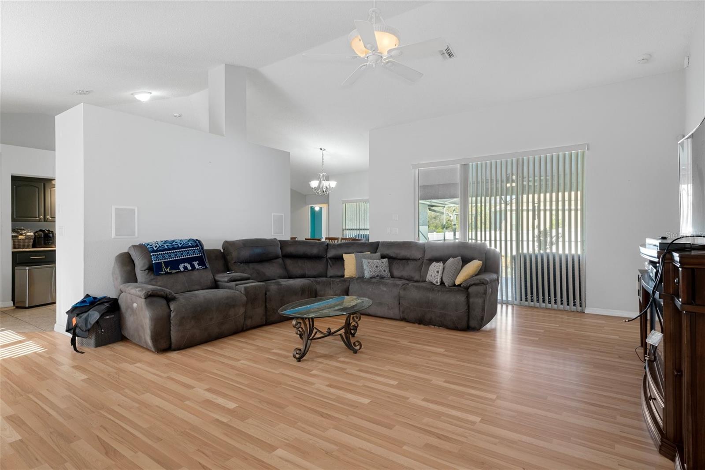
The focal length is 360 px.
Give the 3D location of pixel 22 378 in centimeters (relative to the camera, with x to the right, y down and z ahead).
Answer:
(-252, 109, 278)

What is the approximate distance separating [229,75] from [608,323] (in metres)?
5.91

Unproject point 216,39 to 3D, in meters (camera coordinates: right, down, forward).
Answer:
(-1.63, -2.32, 4.34)

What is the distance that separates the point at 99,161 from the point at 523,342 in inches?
189

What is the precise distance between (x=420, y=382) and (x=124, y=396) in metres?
2.04

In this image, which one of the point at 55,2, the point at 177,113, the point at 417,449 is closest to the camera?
the point at 417,449

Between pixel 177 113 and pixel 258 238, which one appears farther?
pixel 177 113

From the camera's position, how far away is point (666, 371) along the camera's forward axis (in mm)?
1654

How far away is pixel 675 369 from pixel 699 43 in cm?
334

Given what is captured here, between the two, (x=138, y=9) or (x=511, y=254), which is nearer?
(x=138, y=9)

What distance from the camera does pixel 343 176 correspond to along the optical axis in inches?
425

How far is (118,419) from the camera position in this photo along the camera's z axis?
2.15m

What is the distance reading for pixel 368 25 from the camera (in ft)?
8.73

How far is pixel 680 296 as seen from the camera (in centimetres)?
152

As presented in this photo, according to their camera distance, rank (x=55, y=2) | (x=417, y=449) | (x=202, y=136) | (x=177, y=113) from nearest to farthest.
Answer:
1. (x=417, y=449)
2. (x=55, y=2)
3. (x=202, y=136)
4. (x=177, y=113)

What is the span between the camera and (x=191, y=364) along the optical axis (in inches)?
121

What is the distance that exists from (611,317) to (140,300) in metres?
5.40

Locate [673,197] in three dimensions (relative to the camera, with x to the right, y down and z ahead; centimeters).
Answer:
(380, -45, 432)

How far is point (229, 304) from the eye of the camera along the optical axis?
3.80 m

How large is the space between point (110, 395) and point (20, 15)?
3.48m

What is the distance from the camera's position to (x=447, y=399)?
2.38 m

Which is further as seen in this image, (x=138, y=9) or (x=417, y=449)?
(x=138, y=9)

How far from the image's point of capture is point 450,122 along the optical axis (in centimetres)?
597
